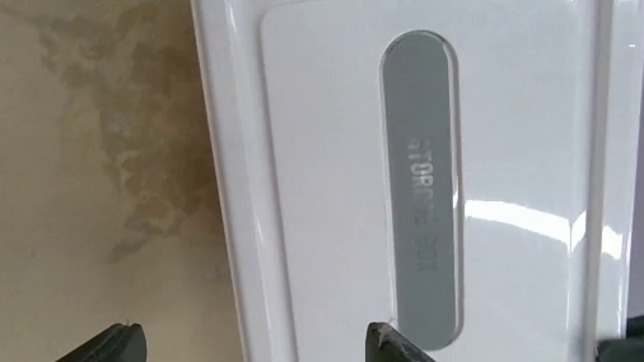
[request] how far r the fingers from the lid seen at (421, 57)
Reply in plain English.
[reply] The distance from the fingertips to the lid seen at (421, 57) is 7.0 inches.
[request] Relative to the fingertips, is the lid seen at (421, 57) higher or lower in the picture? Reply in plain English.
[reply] The lid seen at (421, 57) is higher in the picture.
